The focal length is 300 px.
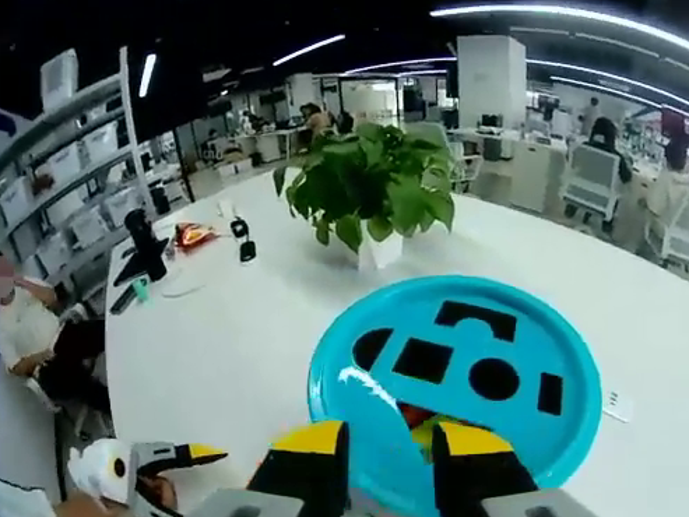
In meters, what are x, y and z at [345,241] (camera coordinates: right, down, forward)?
(0.002, -0.031, 0.515)

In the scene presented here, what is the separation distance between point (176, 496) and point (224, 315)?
38.3cm

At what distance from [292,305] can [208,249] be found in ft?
1.59

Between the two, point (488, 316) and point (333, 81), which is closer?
point (488, 316)

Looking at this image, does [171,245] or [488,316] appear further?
[171,245]

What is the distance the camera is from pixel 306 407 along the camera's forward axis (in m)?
0.37

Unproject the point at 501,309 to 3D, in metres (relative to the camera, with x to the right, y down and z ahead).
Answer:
(0.129, 0.040, 0.215)

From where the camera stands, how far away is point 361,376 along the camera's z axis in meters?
0.18

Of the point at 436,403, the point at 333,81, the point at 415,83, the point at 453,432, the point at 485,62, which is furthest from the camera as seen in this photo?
the point at 333,81

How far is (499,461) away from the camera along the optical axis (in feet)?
0.21

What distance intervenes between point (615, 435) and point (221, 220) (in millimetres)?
1322

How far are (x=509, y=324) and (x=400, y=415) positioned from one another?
116mm

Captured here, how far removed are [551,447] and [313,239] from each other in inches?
29.62

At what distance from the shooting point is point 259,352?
47.4 centimetres

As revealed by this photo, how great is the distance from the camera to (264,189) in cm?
141.3

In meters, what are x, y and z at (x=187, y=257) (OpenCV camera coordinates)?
(-0.521, -0.016, 0.878)

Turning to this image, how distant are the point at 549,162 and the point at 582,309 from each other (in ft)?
9.05

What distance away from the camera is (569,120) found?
3.54 metres

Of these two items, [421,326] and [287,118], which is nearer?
[421,326]

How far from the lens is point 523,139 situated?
2.59 m

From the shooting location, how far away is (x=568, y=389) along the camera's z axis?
0.14m

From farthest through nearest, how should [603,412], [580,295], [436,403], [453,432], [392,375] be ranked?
1. [580,295]
2. [603,412]
3. [392,375]
4. [436,403]
5. [453,432]

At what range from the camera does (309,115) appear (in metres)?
5.91
